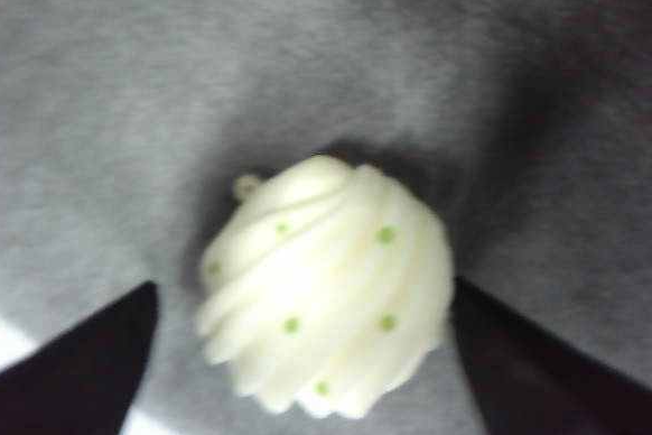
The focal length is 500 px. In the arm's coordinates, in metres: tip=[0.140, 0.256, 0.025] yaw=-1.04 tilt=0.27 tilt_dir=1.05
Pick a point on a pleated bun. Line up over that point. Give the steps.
Pleated bun: at (327, 284)
Going straight down, the gripper lands at: (306, 297)
Gap right in the picture ≈ 0.007 m
Gap up in the picture ≈ 0.011 m
Picture right, in the arm's axes = (cos(yaw), sin(yaw)) = (cos(-1.04), sin(-1.04)) = (0.506, -0.862)
Picture up, in the arm's axes = (-sin(yaw), cos(yaw)) = (0.862, 0.506)
Move = gap right × picture right + gap up × picture up = 0.007 × (0.506, -0.862) + 0.011 × (0.862, 0.506) = (0.013, 0.000) m
Goal = tip + move = (0.140, 0.256) + (0.013, 0.000) = (0.153, 0.256) m
Length of the move = √(0.013² + 0.000²) = 0.013 m
Already lined up (within 0.02 m)? 0.013 < 0.02, so yes
